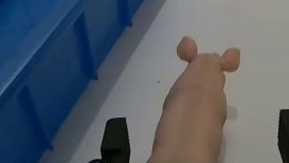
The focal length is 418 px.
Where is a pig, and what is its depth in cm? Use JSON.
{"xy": [184, 160], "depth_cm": 15.5}
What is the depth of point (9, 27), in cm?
26.5
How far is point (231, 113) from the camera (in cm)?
23.2
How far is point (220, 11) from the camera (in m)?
0.295
